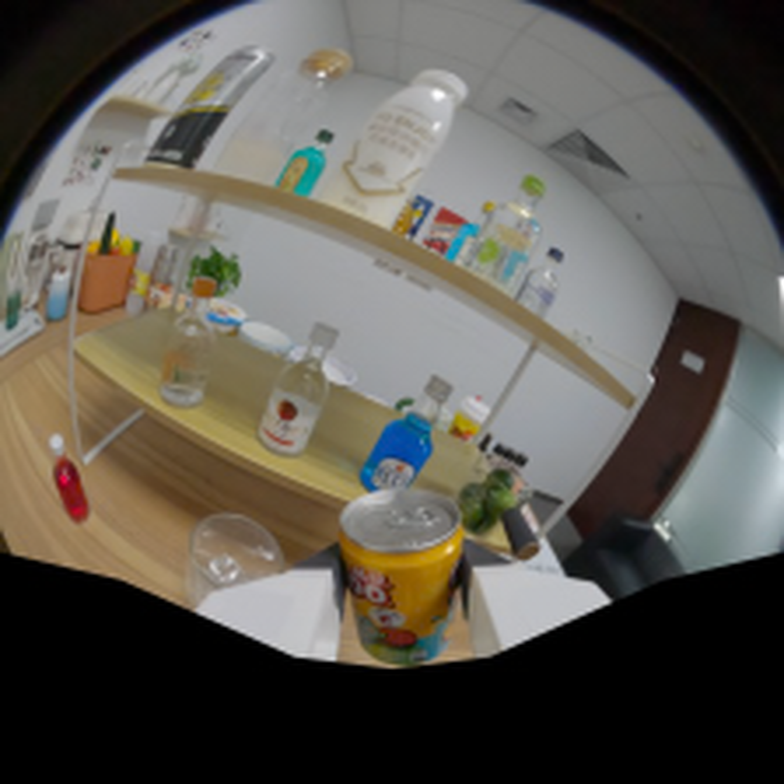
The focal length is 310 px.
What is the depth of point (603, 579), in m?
1.167
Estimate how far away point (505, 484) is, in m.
0.233
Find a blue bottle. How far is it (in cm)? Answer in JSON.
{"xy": [400, 449], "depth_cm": 21.2}
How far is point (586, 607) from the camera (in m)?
0.054
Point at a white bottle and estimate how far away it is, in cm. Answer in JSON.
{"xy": [383, 169], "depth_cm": 14.0}
